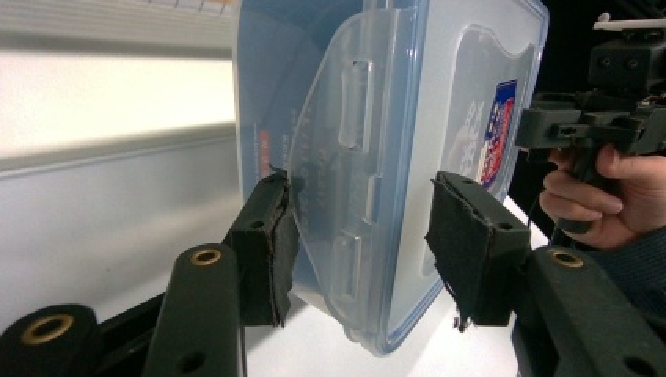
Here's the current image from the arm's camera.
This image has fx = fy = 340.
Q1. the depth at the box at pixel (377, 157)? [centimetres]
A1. It's roughly 9.2 cm from the lens.

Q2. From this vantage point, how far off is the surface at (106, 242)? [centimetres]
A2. Roughly 17.7 cm from the viewpoint.

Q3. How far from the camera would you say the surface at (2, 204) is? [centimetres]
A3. That's 16.3 cm.

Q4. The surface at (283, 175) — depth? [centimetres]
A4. Roughly 12.0 cm.

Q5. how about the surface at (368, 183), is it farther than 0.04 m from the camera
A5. yep

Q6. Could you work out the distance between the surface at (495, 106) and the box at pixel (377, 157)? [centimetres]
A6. roughly 12.4 cm

